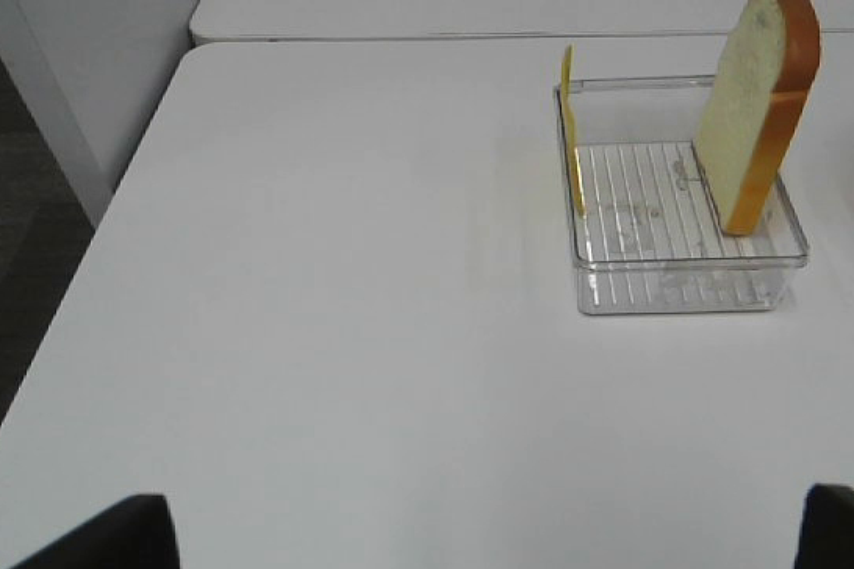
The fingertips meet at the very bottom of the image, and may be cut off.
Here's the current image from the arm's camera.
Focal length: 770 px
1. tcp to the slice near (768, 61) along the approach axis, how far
14.7 in
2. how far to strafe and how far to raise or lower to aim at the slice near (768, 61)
6.6 in to the right / 2.5 in up
